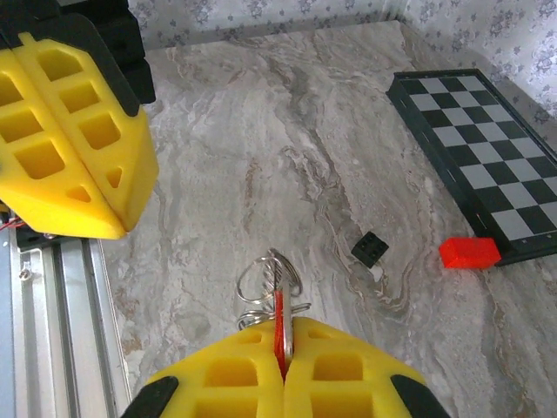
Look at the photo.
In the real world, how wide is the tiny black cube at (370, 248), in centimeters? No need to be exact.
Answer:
Approximately 3 centimeters.
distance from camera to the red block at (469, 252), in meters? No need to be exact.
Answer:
Approximately 0.41 meters.
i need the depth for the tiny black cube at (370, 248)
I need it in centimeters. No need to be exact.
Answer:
Approximately 41 centimeters.
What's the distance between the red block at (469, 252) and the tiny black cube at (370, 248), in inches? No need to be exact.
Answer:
Approximately 5 inches.
